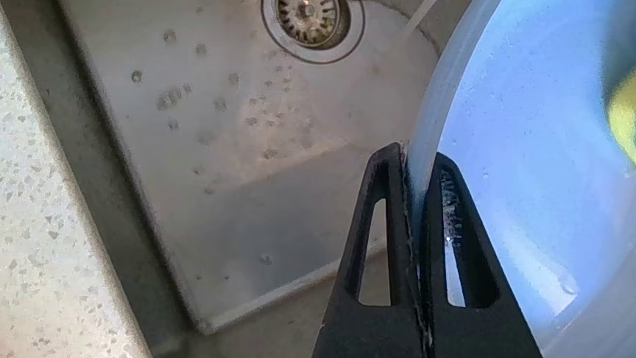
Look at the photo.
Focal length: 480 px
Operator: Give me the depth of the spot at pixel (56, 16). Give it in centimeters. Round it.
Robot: About 45 cm
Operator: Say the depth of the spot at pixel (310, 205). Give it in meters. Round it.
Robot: About 0.51 m
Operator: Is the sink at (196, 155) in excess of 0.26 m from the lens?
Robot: Yes
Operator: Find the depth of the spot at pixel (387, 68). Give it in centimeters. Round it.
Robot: About 56 cm
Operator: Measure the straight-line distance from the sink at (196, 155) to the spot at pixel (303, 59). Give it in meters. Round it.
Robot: About 0.16 m
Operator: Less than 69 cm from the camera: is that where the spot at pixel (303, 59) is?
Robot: Yes
